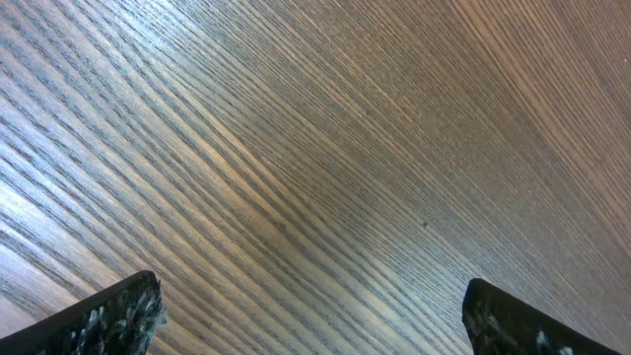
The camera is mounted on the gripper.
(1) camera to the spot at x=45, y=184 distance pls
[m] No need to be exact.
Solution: It's roughly 0.13 m from the lens.
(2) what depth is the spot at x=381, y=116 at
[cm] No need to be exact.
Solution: That's 16 cm.
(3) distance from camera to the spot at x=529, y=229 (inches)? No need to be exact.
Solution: Roughly 8 in from the viewpoint.
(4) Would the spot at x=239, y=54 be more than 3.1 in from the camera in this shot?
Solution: yep
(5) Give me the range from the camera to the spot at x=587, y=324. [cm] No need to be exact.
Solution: It's about 22 cm away.
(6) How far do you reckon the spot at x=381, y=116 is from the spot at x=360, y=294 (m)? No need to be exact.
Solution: Estimated: 0.09 m.
